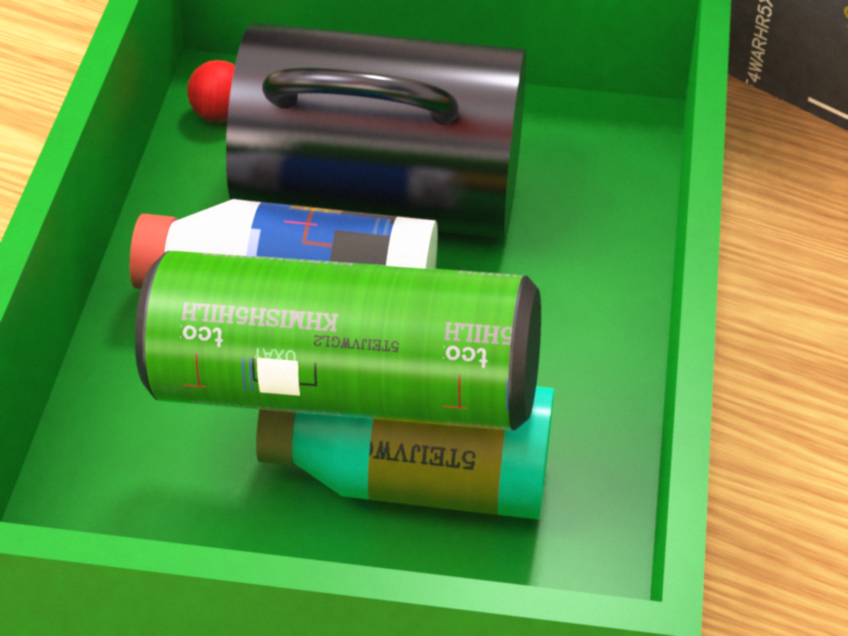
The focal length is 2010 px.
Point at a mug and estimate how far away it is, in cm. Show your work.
Location: (377, 125)
Edge pixels: (365, 212), (383, 34)
Span in pixels = √((383 - 365)² + (212 - 34)²) = 179 px
Physical span ≈ 7.3 cm
Depth = focal length · physical span / span in pixels = 2010 · 7.3 / 179 = 82.0 cm
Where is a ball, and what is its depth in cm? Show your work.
Location: (211, 90)
Edge pixels: (205, 119), (213, 60)
Span in pixels = √((213 - 205)² + (119 - 60)²) = 60 px
Physical span ≈ 2.6 cm
Depth = focal length · physical span / span in pixels = 2010 · 2.6 / 60 = 87.1 cm
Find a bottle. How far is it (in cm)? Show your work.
Location: (417, 458)
Edge pixels: (257, 421), (546, 454)
Span in pixels = √((546 - 257)² + (454 - 421)²) = 291 px
Physical span ≈ 10.5 cm
Depth = focal length · physical span / span in pixels = 2010 · 10.5 / 291 = 72.5 cm
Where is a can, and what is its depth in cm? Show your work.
Location: (340, 338)
Edge pixels: (136, 325), (539, 354)
Span in pixels = √((539 - 136)² + (354 - 325)²) = 404 px
Physical span ≈ 13.7 cm
Depth = focal length · physical span / span in pixels = 2010 · 13.7 / 404 = 68.2 cm
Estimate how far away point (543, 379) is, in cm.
78.8
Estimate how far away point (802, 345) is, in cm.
80.9
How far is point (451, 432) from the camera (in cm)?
70.6
